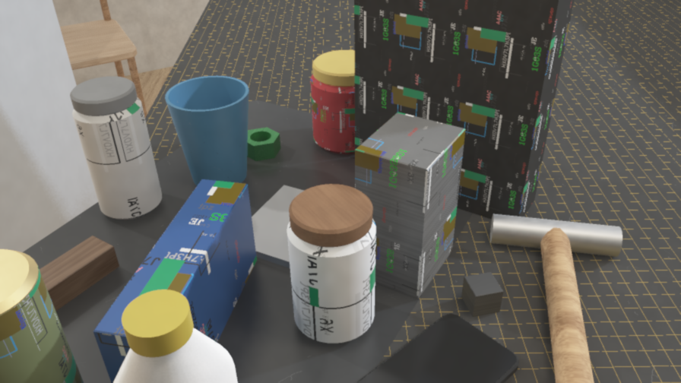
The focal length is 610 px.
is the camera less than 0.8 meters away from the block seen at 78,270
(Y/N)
Y
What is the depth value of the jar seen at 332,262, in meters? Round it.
The camera sees the jar seen at 332,262 at a depth of 0.42 meters.
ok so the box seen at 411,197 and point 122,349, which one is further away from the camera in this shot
Comparing point 122,349 and the box seen at 411,197, the more distant object is the box seen at 411,197.
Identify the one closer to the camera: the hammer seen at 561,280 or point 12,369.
Looking at the hammer seen at 561,280 and point 12,369, the camera sits closer to point 12,369.
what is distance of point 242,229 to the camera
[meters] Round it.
Point 242,229 appears at a camera distance of 0.50 meters.
